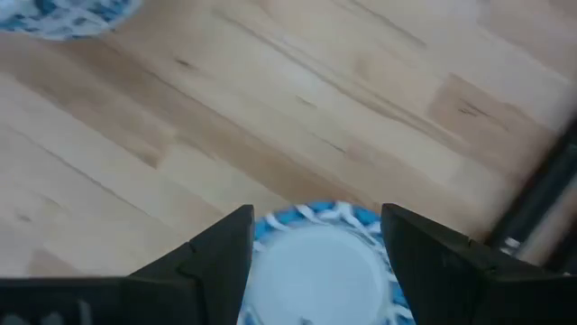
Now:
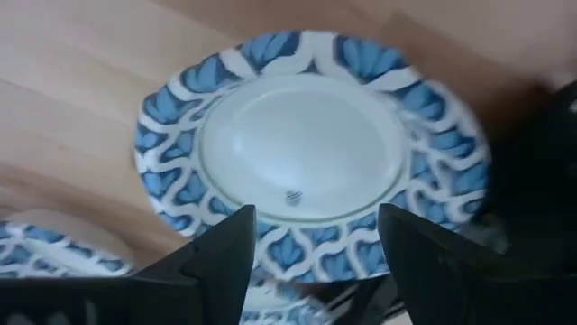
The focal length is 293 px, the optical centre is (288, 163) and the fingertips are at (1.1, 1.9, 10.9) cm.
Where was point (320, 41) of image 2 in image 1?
[344, 206]
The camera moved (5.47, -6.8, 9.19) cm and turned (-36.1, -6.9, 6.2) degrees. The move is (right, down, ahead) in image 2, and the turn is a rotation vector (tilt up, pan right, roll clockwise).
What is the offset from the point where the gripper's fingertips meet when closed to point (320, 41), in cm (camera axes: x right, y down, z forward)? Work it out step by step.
Same point in image 1: (344, 206)
Lens distortion: small
Corrected for the turn = (344, 206) rotated by (36.1, 6.9, -6.2) degrees = (386, -3)
Shift in x = 386 - 320 = 66 px
Pixels from centre = 386 - 288 = 98 px
Depth = (focal length * move right - pixels from centre * move ahead) / shift = (293 * 5.47 - 98 * 9.19) / 66 = (1602.71 - 900.62) / 66 = 702.09 / 66 = 10.6 cm
Right of the camera = (x - centre x) * depth / focal length = (320 - 288) * 10.6 / 293 = 1.2 cm
Down from the camera = (y - centre y) * depth / focal length = (41 - 163) * 10.6 / 293 = -4.4 cm
Offset = (right, down, depth) - fingertips = (1.2, -4.4, 10.6) - (1.1, 1.9, 10.9) = (0.1, -6.3, -0.3) cm
If I closed now, would that point be between the fingertips? no
